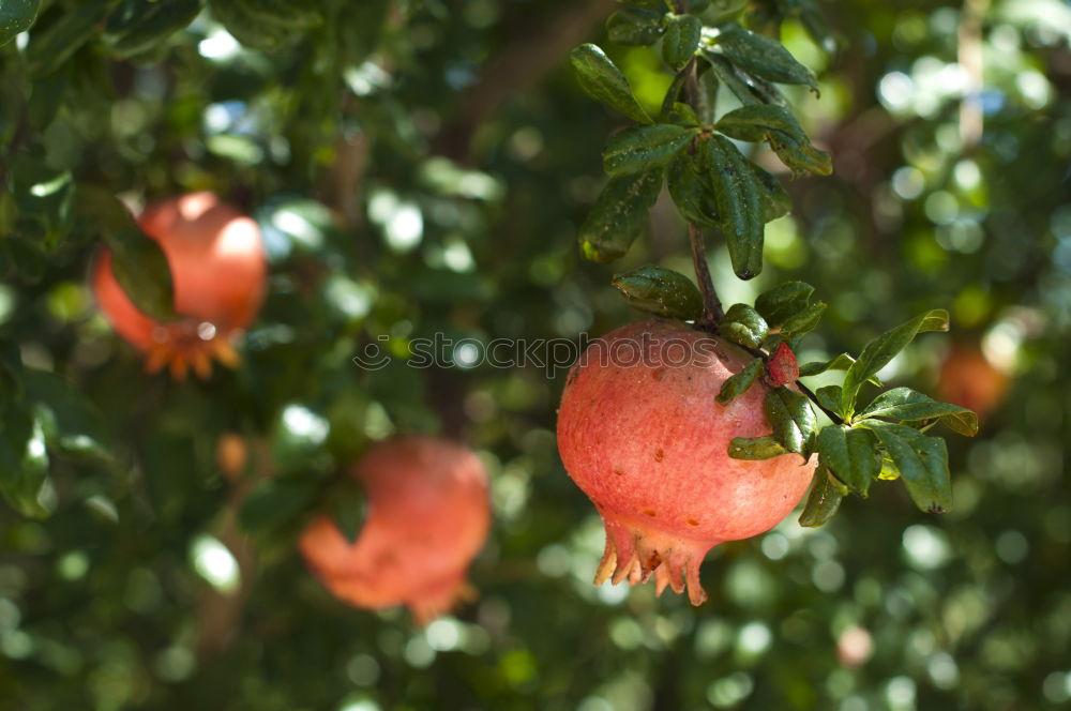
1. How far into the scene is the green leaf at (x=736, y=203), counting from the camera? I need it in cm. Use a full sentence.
Looking through the camera, the green leaf at (x=736, y=203) is about 53.8 cm away.
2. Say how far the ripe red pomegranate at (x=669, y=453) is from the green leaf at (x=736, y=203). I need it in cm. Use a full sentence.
Taking depth into account, the ripe red pomegranate at (x=669, y=453) and the green leaf at (x=736, y=203) are 8.6 cm apart.
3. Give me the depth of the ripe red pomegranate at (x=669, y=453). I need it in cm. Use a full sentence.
The ripe red pomegranate at (x=669, y=453) lies at roughly 52.7 cm from the camera.
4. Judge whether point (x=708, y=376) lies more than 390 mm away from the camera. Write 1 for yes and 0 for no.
1
